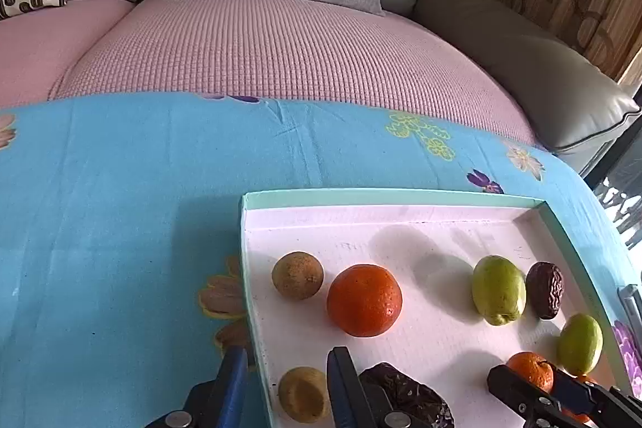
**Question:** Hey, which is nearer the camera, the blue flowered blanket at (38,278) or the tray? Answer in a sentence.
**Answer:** Depth-wise, of the blue flowered blanket and the tray, the nearer is the blue flowered blanket.

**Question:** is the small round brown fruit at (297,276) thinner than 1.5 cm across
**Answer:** no

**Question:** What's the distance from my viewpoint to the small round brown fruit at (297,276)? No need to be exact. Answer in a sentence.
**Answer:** In camera coordinates, the small round brown fruit at (297,276) has a depth of 17 cm.

